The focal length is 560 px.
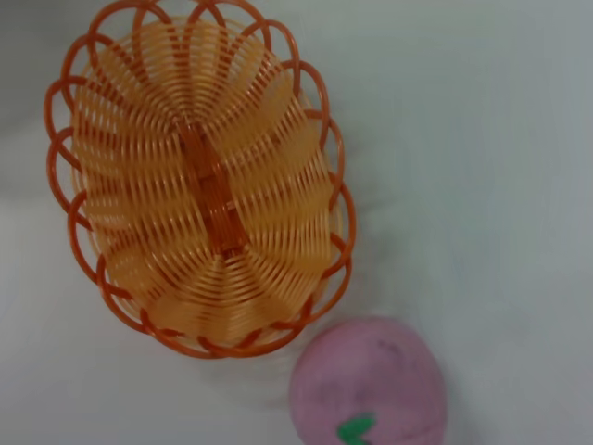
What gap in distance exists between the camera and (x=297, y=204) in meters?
0.27

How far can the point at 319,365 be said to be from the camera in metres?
0.22

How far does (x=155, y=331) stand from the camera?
22.3 centimetres

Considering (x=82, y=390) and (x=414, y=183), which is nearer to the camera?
(x=82, y=390)

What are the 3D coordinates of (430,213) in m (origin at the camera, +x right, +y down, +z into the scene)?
(0.065, -0.005, 0.285)

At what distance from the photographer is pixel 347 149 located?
296 mm

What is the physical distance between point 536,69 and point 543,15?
0.132 ft

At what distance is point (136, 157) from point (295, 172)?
3.07 inches

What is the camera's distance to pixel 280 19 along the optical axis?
12.73 inches

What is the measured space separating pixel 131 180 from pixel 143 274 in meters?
0.05

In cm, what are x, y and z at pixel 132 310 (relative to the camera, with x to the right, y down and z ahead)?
(-7.1, 3.6, 23.5)

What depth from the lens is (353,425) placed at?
0.688 feet

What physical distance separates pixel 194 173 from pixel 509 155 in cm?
16.5

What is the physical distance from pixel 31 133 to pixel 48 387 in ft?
0.42

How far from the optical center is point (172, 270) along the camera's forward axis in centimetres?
25.5

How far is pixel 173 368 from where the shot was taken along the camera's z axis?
25.2 centimetres

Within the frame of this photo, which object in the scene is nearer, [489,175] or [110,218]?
[110,218]

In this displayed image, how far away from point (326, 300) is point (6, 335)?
0.14m

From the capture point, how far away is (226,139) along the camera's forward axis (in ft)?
0.93

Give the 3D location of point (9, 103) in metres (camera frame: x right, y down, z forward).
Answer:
(-0.153, -0.063, 0.295)

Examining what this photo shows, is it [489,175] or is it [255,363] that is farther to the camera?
[489,175]
